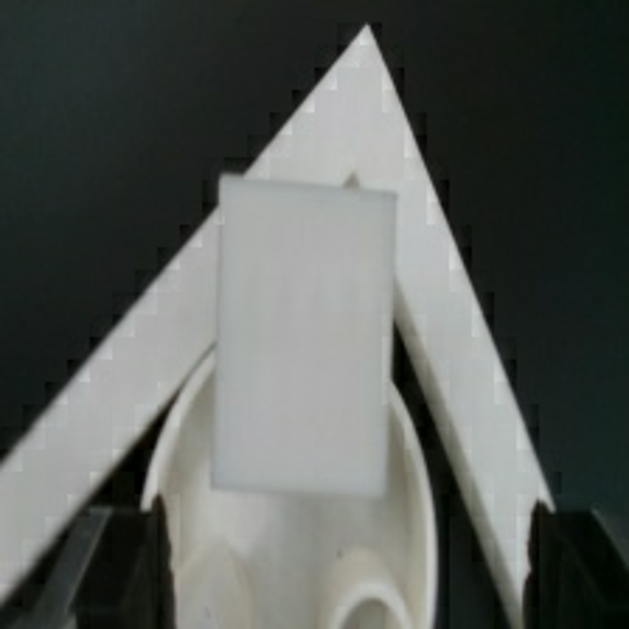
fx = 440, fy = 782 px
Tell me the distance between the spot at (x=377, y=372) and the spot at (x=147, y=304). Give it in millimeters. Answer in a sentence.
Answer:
Between the spot at (x=377, y=372) and the spot at (x=147, y=304), the distance is 87 millimeters.
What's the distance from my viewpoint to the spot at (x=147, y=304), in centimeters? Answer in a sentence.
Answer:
The estimated depth of the spot at (x=147, y=304) from the camera is 14.3 centimeters.
